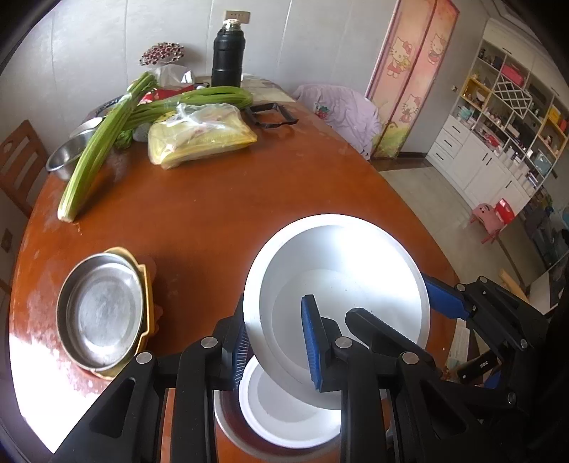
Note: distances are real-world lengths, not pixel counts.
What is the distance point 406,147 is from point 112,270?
279.3 centimetres

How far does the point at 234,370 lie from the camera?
70mm

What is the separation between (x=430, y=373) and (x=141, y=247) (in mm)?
333

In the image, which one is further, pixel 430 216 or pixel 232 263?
pixel 430 216

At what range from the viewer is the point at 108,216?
0.285 meters

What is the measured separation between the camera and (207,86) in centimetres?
66.2

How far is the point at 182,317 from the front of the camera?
22.7 centimetres

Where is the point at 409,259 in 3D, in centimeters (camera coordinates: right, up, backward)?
(8.1, -1.0, -12.1)

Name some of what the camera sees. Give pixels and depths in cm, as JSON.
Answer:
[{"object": "nested white bowl", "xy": [285, 413], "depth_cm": 16.5}, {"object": "steel plate", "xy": [101, 312], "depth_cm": 18.3}, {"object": "counter", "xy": [213, 221], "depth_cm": 31.3}, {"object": "yellow tray", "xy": [148, 285], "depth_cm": 18.8}]

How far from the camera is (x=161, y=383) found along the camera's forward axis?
0.062 m

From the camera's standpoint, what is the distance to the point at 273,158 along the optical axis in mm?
428

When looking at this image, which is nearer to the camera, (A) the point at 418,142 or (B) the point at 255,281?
(B) the point at 255,281

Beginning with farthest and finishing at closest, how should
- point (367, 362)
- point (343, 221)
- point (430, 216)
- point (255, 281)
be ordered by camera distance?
point (430, 216)
point (343, 221)
point (255, 281)
point (367, 362)

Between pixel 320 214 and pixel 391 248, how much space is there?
0.237 metres

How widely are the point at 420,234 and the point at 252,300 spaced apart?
404 mm

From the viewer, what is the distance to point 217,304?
0.245 metres

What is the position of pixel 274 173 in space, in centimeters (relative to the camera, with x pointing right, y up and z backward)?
(-1.2, 13.1, -39.9)

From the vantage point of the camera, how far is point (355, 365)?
0.065 meters
